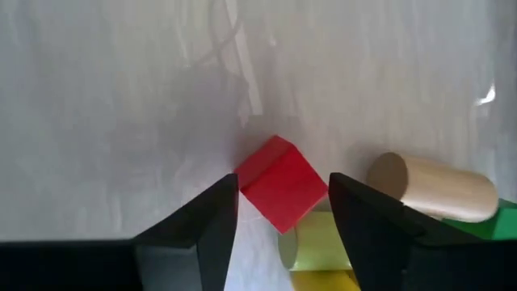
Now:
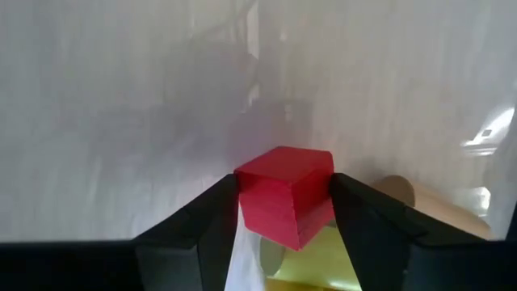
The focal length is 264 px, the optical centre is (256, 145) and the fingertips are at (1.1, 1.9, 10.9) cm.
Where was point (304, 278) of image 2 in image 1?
[322, 263]
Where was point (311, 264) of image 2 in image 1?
[323, 248]
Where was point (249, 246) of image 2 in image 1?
[268, 245]
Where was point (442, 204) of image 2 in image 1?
[440, 170]
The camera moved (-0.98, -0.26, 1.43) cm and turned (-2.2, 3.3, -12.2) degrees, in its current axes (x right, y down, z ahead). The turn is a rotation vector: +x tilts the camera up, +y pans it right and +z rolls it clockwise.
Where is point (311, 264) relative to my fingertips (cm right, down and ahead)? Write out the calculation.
In image 1: (323, 248)
Lens distortion: small
Without the rotation = (323, 248) rotated by (2.2, -3.3, 12.2) degrees = (285, 245)
Parallax in x = 285 − 311 = -26 px
Pixels from centre = 285 − 256 = 29 px
Depth = (focal length × move right − pixels from centre × move ahead) / parallax = (264 × (-0.98) − 29 × 1.43) / (-26) = (-258.72 − 41.47) / (-26) = -300.19 / (-26) = 11.5 cm
Right of the camera = (x − centre x) × depth / focal length = (311 − 256) × 11.5 / 264 = 2.4 cm
Down from the camera = (y − centre y) × depth / focal length = (264 − 145) × 11.5 / 264 = 5.2 cm
From the fingertips = (right, down, depth) − fingertips = (2.4, 5.2, 11.5) − (1.1, 1.9, 10.9) = (1.3, 3.3, 0.6) cm
Between the fingers? no
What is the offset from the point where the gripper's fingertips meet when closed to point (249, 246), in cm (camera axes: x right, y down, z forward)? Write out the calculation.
In image 1: (268, 245)
Lens distortion: small
Without the rotation = (268, 245) rotated by (2.2, -3.3, 12.2) degrees = (233, 232)
Parallax in x = 233 − 249 = -16 px
Pixels from centre = 233 − 256 = -23 px
Depth = (focal length × move right − pixels from centre × move ahead) / parallax = (264 × (-0.98) − (-23) × 1.43) / (-16) = (-258.72 − (-32.89)) / (-16) = -225.83 / (-16) = 14.1 cm
Right of the camera = (x − centre x) × depth / focal length = (249 − 256) × 14.1 / 264 = -0.4 cm
Down from the camera = (y − centre y) × depth / focal length = (246 − 145) × 14.1 / 264 = 5.4 cm
From the fingertips = (right, down, depth) − fingertips = (-0.4, 5.4, 14.1) − (1.1, 1.9, 10.9) = (-1.5, 3.5, 3.2) cm
Between the fingers? no
